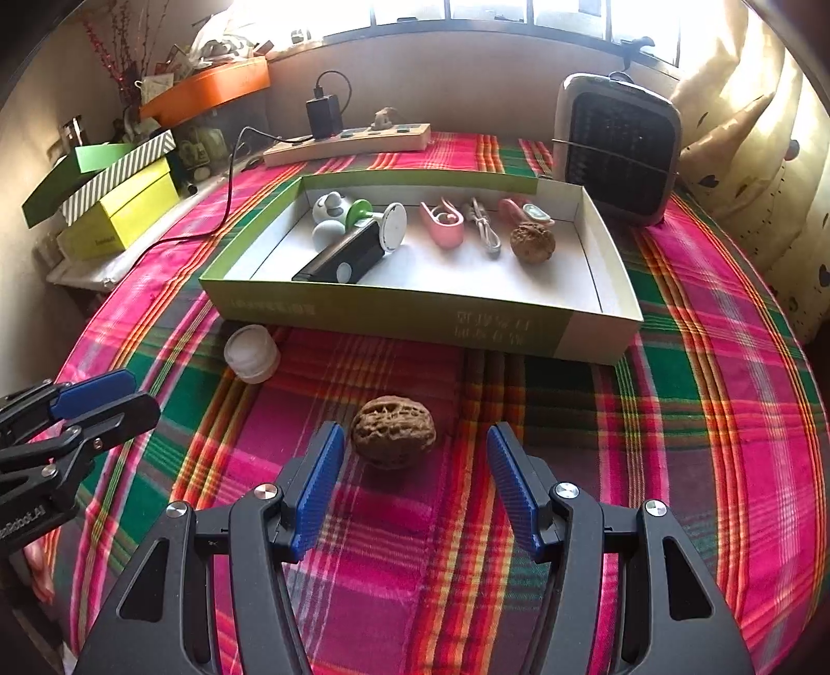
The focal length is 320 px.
Q1. If the rule is 'grab the power strip located at (353, 140) unless it is closer to the camera than the grey heater located at (618, 151)', should the power strip located at (353, 140) be grabbed? Format: JSON
A1. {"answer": "yes"}

Q2. Putting the power strip located at (353, 140) and the grey heater located at (618, 151) in a lunchbox without changing their sideways order in the image, on which side does the grey heater located at (618, 151) end up: right or left? Format: JSON
A2. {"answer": "right"}

Q3. Compared with the power strip located at (353, 140), does the loose walnut located at (393, 431) need the focus ring turned more toward minimum focus? Format: JSON
A3. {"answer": "yes"}

Q4. If this image were mirrored top-to-bottom, would the power strip located at (353, 140) then be to the left or right of the grey heater located at (618, 151)? Format: JSON
A4. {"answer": "left"}

Q5. With pixel rows counted downward from the top edge, which has the larger row number, the loose walnut located at (393, 431) or the pink clip located at (444, 224)? Format: JSON
A5. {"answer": "the loose walnut"}

